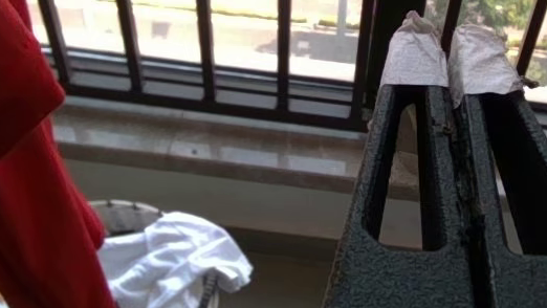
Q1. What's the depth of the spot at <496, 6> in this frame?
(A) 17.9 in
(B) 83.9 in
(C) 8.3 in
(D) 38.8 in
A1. (D) 38.8 in

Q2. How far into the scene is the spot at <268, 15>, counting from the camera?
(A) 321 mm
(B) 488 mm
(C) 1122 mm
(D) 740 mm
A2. (C) 1122 mm

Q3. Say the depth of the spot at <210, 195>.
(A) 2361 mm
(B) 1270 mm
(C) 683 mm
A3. (B) 1270 mm

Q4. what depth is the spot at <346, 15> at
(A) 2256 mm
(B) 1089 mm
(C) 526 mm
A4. (B) 1089 mm

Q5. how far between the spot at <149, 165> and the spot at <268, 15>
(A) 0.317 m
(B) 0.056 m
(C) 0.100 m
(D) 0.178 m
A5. (A) 0.317 m

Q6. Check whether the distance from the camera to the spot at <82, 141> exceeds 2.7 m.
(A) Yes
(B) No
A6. (B) No

